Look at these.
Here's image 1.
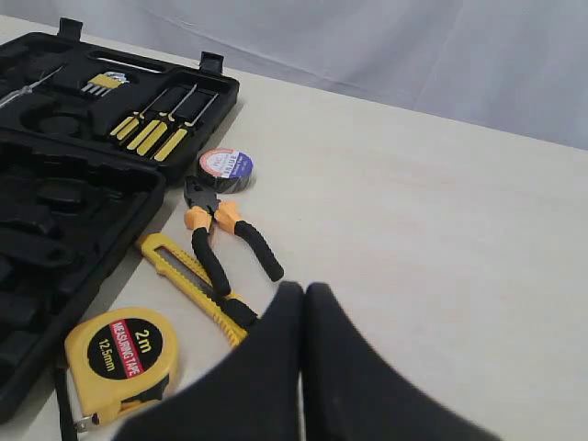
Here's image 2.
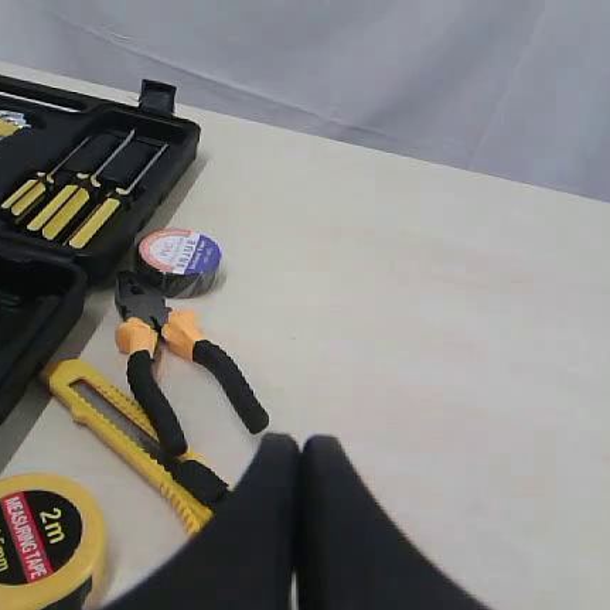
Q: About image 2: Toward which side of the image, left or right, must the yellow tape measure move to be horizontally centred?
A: right
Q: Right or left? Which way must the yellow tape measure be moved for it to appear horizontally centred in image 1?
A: right
